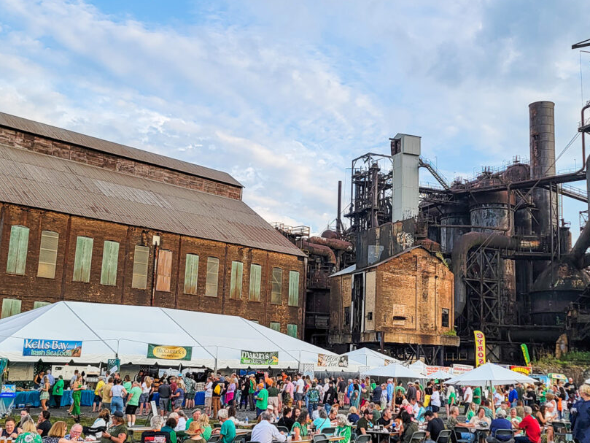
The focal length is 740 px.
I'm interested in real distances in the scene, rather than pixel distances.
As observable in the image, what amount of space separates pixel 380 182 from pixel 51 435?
5463 cm

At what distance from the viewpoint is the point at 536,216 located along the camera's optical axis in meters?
58.9

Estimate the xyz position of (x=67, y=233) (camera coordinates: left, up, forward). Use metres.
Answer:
(11.66, -0.63, 38.45)

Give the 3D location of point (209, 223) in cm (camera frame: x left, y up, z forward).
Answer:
(522, -13, 4574)

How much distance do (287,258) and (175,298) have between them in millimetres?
8880

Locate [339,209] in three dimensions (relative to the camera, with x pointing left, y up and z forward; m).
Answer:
(-4.35, 1.13, 71.31)

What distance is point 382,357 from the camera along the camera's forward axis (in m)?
28.3

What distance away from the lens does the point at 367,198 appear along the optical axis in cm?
6570

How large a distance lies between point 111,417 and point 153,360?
8.25ft

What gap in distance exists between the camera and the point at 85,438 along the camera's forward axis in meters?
12.1

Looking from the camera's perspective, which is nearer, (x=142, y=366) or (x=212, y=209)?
(x=142, y=366)

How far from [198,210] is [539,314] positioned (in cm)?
2574

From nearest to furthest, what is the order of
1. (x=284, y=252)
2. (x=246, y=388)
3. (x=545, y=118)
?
(x=246, y=388) < (x=284, y=252) < (x=545, y=118)

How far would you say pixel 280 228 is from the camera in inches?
2451

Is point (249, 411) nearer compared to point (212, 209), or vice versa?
point (249, 411)

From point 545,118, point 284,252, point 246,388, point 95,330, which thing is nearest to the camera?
point 95,330

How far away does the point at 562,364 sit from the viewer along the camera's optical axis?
44038 mm

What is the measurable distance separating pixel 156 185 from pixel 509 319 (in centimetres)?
2678

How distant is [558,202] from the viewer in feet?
194

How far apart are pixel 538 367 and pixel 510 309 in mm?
10912

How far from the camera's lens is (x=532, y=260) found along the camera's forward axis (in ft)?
185

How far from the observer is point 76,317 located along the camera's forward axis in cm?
1860

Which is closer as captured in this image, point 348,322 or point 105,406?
point 105,406
